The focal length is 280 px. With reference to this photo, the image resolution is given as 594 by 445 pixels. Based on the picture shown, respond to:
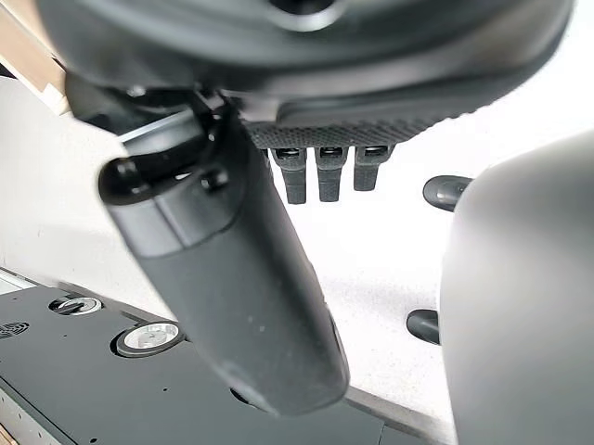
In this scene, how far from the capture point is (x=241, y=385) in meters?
0.083

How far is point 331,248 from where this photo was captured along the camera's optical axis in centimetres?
61.5

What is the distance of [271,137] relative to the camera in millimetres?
80

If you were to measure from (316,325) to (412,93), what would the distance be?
66 mm

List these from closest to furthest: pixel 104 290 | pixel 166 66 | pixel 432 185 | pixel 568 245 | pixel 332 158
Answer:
1. pixel 166 66
2. pixel 568 245
3. pixel 332 158
4. pixel 432 185
5. pixel 104 290

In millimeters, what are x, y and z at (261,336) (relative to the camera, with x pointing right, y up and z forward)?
(-9, -28, 74)

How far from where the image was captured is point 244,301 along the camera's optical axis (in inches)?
2.70

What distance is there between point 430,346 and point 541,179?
21.28 inches

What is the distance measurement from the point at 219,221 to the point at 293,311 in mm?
33

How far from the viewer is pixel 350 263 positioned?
600 millimetres

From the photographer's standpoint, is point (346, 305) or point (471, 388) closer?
point (471, 388)

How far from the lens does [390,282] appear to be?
56.9 centimetres

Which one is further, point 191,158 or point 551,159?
point 551,159

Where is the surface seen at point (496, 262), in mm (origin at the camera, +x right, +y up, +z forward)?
(67, -10, 92)

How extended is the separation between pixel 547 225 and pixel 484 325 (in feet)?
0.118

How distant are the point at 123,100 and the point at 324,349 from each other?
85 mm

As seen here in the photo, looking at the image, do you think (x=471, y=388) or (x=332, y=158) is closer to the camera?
(x=471, y=388)

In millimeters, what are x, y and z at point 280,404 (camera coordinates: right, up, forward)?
(-5, -57, 91)

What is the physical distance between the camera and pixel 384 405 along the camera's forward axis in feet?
1.815

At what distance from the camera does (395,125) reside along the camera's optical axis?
0.075 m

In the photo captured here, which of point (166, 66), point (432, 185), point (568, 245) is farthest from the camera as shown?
point (432, 185)

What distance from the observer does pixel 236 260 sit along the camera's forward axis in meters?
0.064
